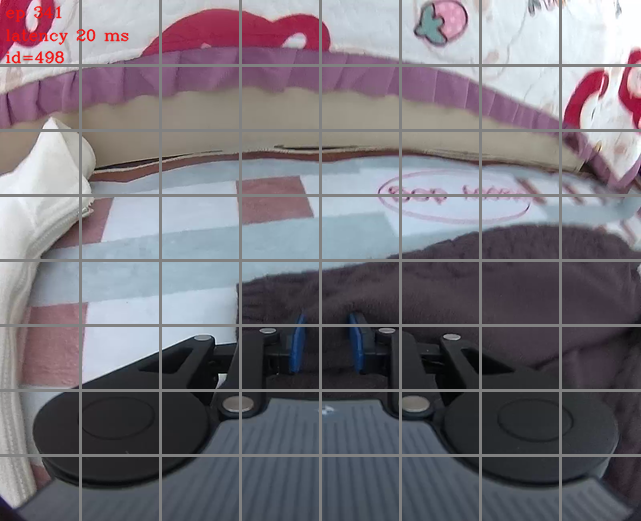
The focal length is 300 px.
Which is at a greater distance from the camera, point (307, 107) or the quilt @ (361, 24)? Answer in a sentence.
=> Point (307, 107) is further away.
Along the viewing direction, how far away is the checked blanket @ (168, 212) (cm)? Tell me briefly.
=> Around 27.1 cm.
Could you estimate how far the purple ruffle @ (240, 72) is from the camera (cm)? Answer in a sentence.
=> It's about 23.8 cm away.
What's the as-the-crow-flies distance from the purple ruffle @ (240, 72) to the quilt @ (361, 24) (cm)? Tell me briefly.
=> roughly 12.9 cm
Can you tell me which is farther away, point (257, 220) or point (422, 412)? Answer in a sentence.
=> Point (257, 220) is the farther one.
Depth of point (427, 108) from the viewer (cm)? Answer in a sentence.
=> Point (427, 108) sits about 33.4 cm away.
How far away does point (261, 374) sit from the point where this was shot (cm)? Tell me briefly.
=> About 7.5 cm.
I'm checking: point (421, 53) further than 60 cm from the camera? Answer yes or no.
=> No.
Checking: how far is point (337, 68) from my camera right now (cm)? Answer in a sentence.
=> The camera is 26.5 cm from point (337, 68).
